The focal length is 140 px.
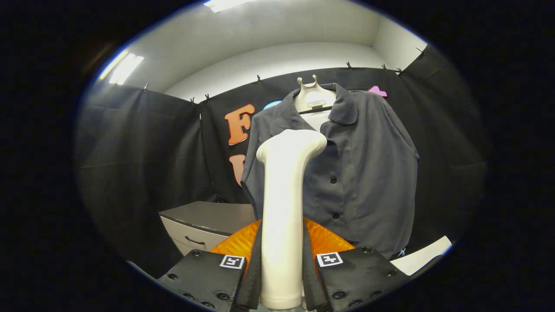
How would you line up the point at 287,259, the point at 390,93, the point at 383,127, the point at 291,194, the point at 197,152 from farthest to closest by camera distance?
1. the point at 197,152
2. the point at 390,93
3. the point at 383,127
4. the point at 291,194
5. the point at 287,259

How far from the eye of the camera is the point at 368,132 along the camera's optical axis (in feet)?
0.952

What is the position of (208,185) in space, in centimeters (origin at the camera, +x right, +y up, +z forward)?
(-63.9, -24.4, 113.1)

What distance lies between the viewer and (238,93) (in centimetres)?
110.5

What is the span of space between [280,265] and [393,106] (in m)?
1.187

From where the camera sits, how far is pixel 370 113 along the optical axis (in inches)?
11.50

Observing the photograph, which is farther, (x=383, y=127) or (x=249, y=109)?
(x=249, y=109)

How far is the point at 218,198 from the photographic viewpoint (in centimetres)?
118.1

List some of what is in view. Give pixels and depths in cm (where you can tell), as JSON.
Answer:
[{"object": "white garment steamer", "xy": [283, 207], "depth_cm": 11.0}, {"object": "white hanger", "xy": [312, 97]}, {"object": "dark shirt", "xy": [359, 173], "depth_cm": 28.4}, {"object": "grey cabinet", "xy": [204, 222], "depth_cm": 42.5}]

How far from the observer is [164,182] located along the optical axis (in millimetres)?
750

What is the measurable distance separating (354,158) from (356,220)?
167 mm

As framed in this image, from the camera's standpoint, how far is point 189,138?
3.405 feet

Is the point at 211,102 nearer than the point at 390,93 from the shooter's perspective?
No

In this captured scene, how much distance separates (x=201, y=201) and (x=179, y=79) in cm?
270.6

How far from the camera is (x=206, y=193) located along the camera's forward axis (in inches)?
42.60

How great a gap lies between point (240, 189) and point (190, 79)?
2.418 m

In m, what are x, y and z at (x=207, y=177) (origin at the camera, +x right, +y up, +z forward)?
(-0.652, -0.165, 1.139)

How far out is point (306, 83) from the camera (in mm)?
937
